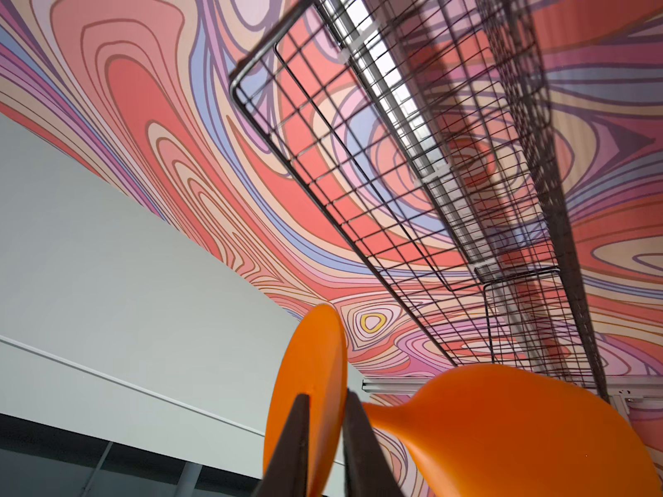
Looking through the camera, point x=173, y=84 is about 12.6 in away.
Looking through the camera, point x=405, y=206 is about 15.2 in away.
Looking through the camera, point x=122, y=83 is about 13.0 in away.
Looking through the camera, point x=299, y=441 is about 2.8 in away.
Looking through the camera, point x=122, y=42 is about 11.6 in away.
